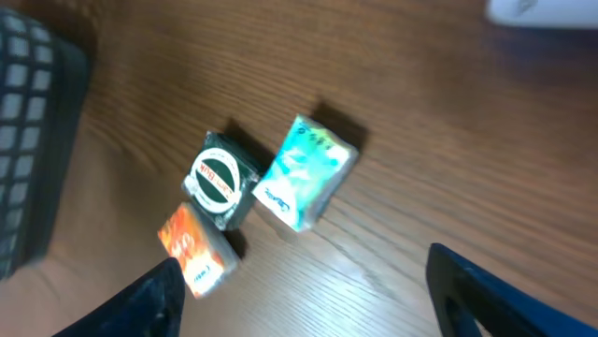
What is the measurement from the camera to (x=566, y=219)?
178 millimetres

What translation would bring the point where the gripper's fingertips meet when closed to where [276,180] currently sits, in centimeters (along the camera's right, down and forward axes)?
(-1.5, -2.5, 13.1)

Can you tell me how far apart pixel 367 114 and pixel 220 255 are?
0.557ft

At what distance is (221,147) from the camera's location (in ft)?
0.851

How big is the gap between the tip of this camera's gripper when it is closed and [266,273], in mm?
188

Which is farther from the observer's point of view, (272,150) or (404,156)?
(272,150)

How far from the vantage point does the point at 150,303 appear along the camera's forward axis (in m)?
0.071

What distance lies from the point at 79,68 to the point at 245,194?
289 mm

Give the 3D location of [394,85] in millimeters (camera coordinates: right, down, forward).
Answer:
(71, -59, 220)

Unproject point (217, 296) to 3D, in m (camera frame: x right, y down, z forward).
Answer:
(-0.078, 0.127, 0.297)

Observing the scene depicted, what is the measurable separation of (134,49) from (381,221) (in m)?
0.327

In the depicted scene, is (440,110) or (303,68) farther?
(303,68)

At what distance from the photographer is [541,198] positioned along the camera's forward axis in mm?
183

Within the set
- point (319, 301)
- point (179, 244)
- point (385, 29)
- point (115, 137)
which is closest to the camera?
point (385, 29)

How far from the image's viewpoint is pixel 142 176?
341 mm

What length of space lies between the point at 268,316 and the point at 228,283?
5.0 cm

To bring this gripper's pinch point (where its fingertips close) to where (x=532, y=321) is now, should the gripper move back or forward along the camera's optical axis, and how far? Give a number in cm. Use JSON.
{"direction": "back", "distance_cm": 4.0}

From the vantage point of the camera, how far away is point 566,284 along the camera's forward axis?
0.584 ft

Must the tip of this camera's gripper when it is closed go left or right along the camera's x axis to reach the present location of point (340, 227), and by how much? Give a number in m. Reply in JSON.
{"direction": "right", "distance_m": 0.035}

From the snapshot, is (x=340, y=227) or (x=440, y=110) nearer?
(x=440, y=110)

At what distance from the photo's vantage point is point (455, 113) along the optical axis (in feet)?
0.665

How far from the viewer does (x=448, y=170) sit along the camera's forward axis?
0.205 metres

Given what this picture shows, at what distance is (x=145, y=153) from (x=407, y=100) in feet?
0.916

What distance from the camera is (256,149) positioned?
27.3cm

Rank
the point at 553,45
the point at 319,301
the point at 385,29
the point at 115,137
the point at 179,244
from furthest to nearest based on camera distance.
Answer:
the point at 115,137
the point at 179,244
the point at 319,301
the point at 385,29
the point at 553,45

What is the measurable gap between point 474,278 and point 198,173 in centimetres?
24.1

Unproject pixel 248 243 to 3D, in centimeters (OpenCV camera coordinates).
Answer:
(-4.4, 7.1, 27.9)
